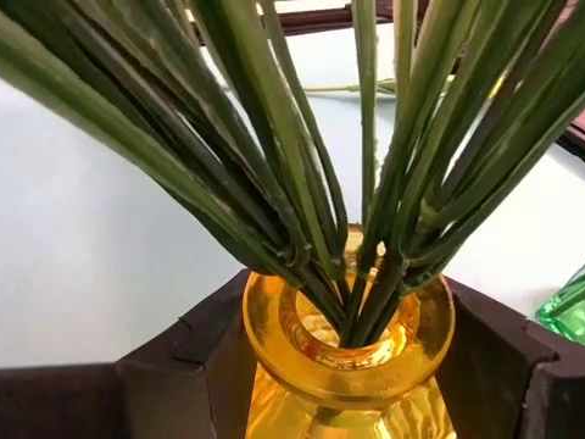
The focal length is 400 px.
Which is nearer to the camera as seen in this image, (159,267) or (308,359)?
(308,359)

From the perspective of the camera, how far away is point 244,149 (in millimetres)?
64

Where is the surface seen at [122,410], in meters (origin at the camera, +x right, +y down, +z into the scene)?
(-0.016, 0.018, 0.038)

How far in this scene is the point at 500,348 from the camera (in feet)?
0.217

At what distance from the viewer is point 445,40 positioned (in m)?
0.053

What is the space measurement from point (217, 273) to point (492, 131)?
18.9 cm

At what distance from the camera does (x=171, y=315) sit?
0.682 feet

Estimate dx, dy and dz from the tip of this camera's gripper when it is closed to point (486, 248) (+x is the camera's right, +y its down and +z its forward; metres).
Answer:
(0.107, -0.001, 0.136)

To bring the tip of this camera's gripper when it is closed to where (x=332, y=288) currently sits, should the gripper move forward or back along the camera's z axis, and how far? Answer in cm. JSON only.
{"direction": "back", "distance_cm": 2.6}

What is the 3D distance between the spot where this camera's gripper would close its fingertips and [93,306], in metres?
0.160

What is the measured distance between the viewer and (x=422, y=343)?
0.085 meters

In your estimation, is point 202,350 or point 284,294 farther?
point 284,294

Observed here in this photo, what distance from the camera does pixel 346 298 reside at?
84 mm

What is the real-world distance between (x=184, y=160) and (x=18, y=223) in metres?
0.241

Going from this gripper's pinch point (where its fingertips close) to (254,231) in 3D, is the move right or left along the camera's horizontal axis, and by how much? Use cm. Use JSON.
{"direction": "left", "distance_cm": 2.3}

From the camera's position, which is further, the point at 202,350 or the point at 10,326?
the point at 10,326

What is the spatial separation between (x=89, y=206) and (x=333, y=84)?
0.817ft

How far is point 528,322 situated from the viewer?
0.239ft

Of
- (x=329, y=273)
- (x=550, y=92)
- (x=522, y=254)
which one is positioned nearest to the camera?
(x=550, y=92)

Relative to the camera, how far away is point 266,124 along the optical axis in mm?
62

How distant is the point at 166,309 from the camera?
0.691ft

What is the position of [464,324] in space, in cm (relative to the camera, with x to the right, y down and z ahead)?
(3.5, 2.1, 7.9)

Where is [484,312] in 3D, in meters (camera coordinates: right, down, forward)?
(0.038, 0.018, 0.076)

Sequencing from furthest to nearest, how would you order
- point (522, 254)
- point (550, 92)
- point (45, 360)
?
1. point (522, 254)
2. point (45, 360)
3. point (550, 92)

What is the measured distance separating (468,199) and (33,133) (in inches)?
13.86

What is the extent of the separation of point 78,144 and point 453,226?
1.033 ft

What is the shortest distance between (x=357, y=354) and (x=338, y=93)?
0.333 m
